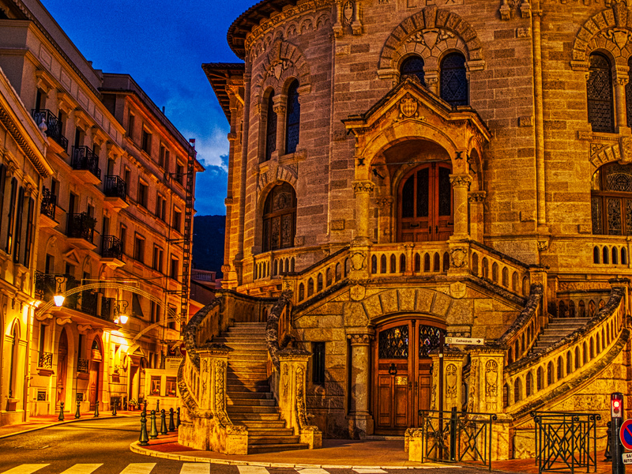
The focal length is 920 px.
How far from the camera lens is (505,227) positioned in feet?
85.8

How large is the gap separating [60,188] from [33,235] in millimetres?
6783

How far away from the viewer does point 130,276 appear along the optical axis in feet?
168

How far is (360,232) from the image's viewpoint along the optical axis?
25339mm

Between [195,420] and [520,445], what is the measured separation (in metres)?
7.55

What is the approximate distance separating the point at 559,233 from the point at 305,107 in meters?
9.41

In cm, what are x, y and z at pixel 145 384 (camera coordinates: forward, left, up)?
(4869, 871, -758)

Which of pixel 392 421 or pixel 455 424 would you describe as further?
pixel 392 421

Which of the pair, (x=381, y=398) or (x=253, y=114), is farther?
(x=253, y=114)

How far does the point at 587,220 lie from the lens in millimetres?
25984

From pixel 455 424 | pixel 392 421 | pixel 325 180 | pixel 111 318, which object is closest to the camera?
pixel 455 424

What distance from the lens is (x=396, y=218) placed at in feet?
91.1

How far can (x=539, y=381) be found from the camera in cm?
1959

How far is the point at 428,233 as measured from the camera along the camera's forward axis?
89.4ft

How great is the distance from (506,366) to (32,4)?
31.6 metres

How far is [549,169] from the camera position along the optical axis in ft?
86.4

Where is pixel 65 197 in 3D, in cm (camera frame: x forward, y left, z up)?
(4358, 1150, 186)

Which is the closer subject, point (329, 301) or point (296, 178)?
point (329, 301)

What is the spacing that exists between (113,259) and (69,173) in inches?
255

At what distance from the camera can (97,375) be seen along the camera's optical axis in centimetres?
4738

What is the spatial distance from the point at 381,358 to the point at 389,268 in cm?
243

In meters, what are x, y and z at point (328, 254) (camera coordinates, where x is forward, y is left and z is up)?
(26.63, -0.37, -0.51)

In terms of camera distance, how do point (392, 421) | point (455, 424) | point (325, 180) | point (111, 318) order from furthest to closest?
point (111, 318)
point (325, 180)
point (392, 421)
point (455, 424)
